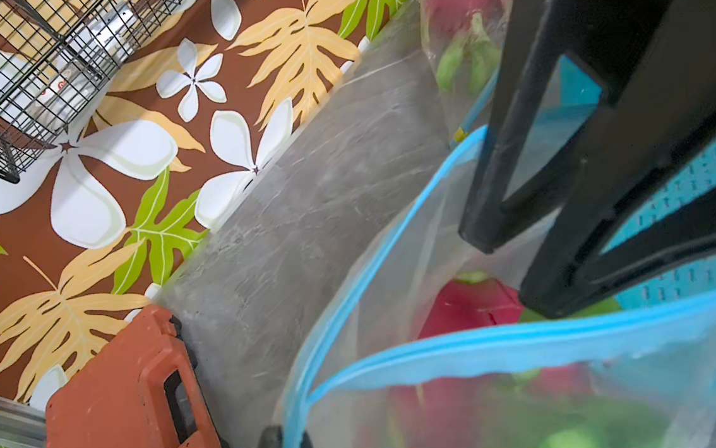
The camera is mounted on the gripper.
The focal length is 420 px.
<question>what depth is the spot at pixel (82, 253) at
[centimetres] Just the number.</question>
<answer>51.4</answer>
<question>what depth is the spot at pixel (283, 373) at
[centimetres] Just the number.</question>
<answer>44.7</answer>
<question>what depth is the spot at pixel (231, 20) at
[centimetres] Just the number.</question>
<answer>53.9</answer>
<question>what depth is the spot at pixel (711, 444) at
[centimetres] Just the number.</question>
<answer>31.8</answer>
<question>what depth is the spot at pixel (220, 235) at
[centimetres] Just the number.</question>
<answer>59.4</answer>
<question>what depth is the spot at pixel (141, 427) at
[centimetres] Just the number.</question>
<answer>40.5</answer>
